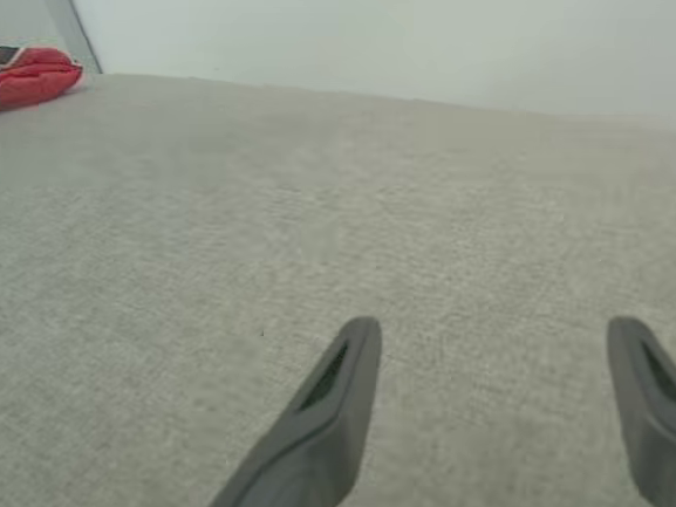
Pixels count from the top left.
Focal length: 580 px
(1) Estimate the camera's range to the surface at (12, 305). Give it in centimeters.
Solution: Roughly 21.8 cm from the viewpoint.
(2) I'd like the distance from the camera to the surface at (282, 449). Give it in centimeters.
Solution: The camera is 8.2 cm from the surface at (282, 449).
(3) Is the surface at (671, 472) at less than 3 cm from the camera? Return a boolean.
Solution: false
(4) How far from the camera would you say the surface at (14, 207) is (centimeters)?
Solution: 29.1 cm from the camera.
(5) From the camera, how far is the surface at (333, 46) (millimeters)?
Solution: Around 649 mm.
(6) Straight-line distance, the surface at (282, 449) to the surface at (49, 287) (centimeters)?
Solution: Somewhere around 16.6 cm.
